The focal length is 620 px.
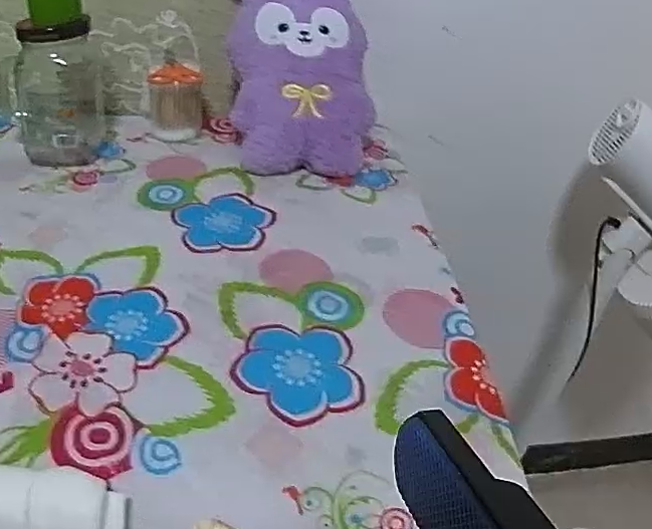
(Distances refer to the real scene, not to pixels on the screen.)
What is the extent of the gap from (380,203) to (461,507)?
468 mm

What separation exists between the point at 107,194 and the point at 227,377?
24.2 centimetres

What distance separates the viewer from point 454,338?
0.412 meters

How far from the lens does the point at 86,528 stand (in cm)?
23.4

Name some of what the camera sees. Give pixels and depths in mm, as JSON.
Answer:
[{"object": "purple plush rabbit", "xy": [298, 78], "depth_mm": 550}]

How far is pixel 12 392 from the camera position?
318 mm

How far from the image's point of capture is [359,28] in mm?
587

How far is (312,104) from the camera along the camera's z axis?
552 mm

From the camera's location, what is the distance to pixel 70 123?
52.3cm

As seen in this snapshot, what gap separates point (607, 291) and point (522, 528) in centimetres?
69.8

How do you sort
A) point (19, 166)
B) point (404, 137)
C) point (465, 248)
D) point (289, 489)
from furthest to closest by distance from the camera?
point (465, 248) → point (404, 137) → point (19, 166) → point (289, 489)

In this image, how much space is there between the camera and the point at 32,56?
48.5 cm

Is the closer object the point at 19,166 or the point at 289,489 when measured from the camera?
the point at 289,489

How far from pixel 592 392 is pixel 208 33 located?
910 mm

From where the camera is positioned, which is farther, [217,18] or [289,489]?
[217,18]

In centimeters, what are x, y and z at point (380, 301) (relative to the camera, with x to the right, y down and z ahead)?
(3.8, 2.6, 43.4)

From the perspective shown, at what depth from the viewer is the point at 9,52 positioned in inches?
24.01

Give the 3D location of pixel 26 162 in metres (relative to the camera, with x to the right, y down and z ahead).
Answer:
(-0.292, -0.102, 0.553)
